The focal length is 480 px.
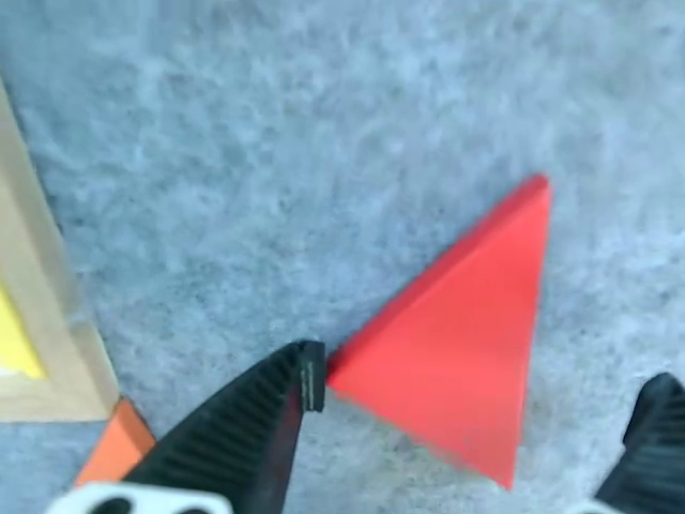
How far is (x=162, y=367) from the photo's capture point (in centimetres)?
12.2

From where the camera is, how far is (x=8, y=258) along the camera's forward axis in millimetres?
95

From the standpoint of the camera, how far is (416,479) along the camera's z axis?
14.6cm

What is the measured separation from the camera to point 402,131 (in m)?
0.091

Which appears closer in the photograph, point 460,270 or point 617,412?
point 460,270

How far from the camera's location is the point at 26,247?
0.094 m

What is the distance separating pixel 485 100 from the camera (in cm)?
8.8

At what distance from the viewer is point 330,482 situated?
0.481 feet

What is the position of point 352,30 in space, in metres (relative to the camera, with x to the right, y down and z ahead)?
(0.000, -0.038, 0.082)

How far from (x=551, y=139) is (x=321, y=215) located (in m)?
0.047

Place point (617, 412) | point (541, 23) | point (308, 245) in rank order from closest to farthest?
point (541, 23) < point (308, 245) < point (617, 412)

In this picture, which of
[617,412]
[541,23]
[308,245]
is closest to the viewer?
[541,23]

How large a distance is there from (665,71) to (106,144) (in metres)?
0.103

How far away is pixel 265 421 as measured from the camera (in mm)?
91

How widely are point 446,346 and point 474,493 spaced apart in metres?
0.070

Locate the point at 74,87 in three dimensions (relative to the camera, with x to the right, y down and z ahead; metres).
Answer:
(-0.050, -0.031, 0.087)

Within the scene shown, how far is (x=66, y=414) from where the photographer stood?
0.390 ft

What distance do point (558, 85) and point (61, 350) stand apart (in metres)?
0.116

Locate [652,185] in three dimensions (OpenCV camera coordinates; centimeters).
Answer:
(5.9, -1.4, 9.7)

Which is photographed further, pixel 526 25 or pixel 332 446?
pixel 332 446

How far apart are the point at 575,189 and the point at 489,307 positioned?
0.096 feet

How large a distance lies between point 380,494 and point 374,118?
0.116 m
